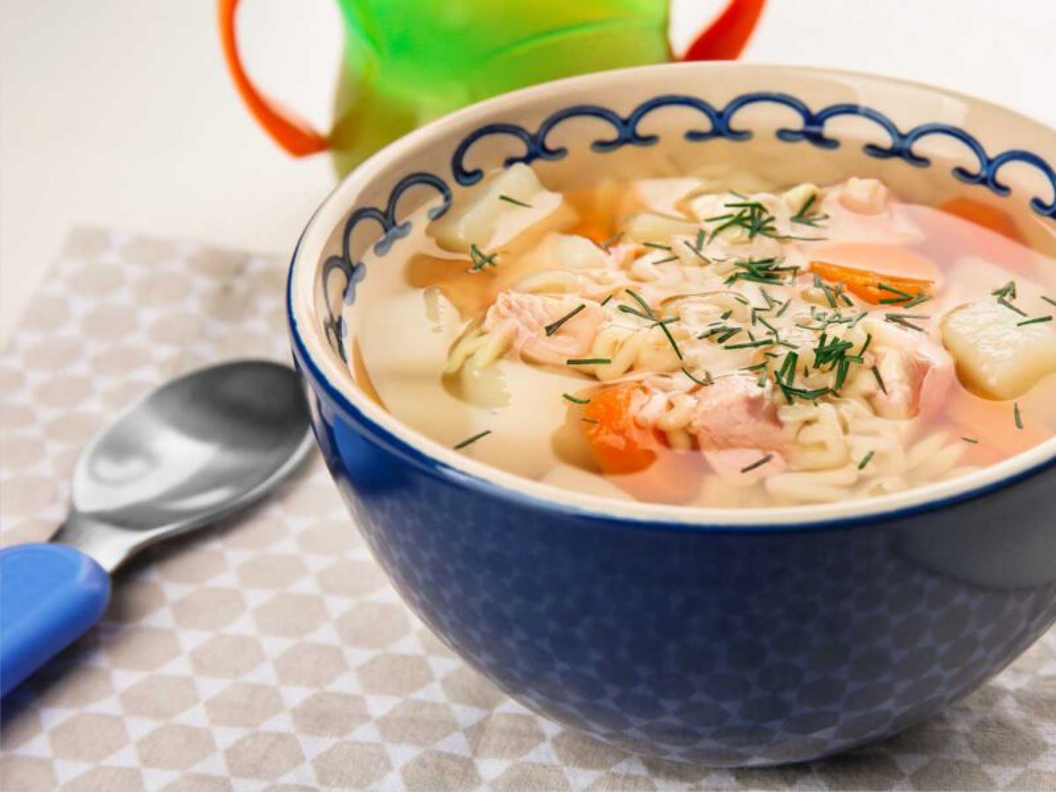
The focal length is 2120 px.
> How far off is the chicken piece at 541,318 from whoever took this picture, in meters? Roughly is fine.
0.34 m.
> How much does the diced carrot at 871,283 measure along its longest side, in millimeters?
20 mm.
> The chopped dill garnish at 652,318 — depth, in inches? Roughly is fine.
13 in.
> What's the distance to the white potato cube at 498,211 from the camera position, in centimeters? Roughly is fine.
37 cm.
